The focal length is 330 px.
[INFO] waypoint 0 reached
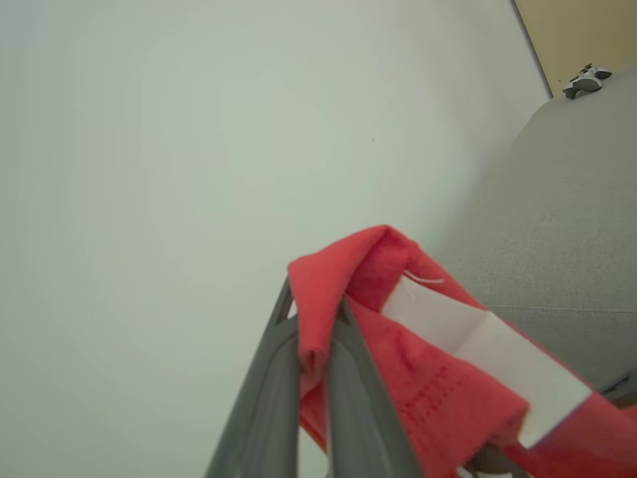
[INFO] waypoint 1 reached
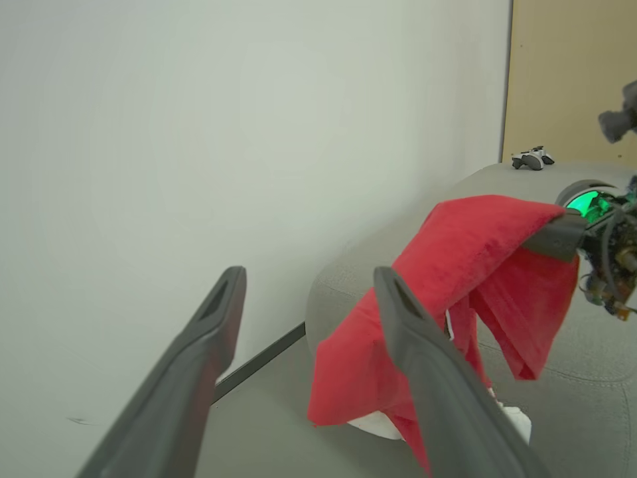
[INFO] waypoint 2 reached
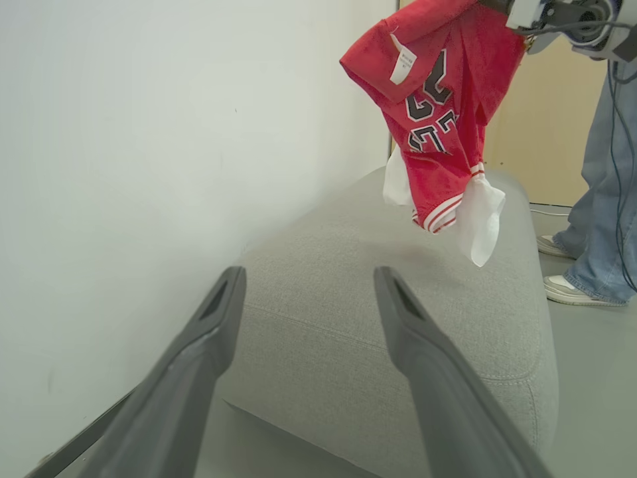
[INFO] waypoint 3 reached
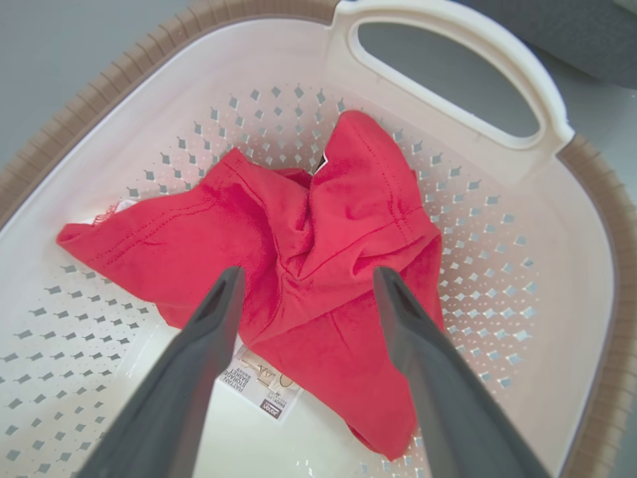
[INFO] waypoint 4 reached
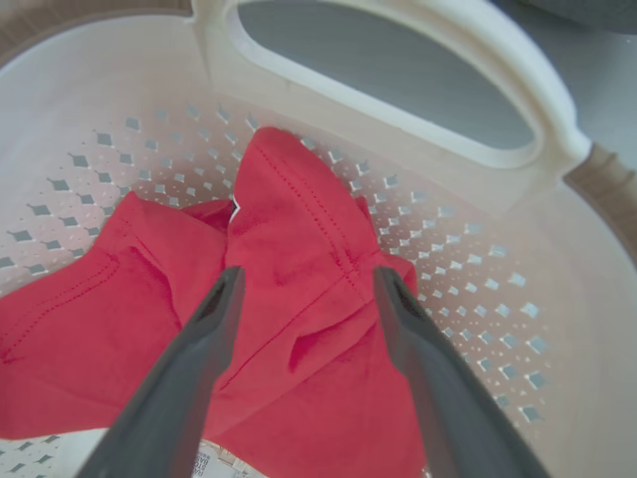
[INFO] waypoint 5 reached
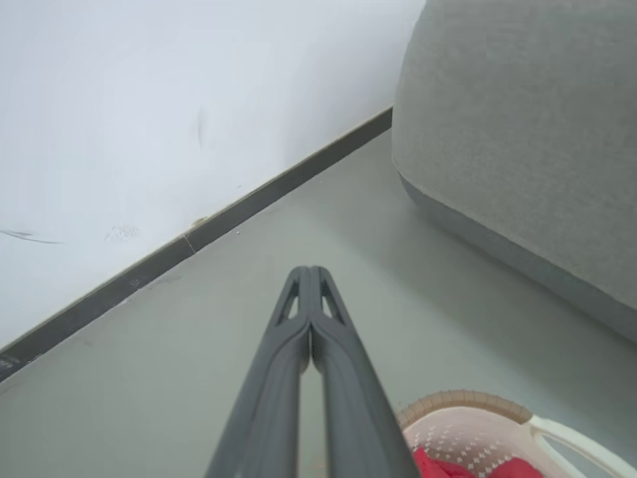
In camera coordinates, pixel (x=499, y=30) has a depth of two hundred sixty-six millimetres.
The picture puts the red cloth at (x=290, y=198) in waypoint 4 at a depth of one hundred twenty millimetres.
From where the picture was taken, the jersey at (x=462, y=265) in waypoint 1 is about one hundred seventy-four millimetres away.
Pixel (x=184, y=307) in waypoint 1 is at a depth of seven hundred twenty-four millimetres.
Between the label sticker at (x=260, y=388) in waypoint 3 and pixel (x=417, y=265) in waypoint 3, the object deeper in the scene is the label sticker at (x=260, y=388) in waypoint 3.
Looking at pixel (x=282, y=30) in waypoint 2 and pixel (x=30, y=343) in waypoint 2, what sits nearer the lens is pixel (x=30, y=343) in waypoint 2.
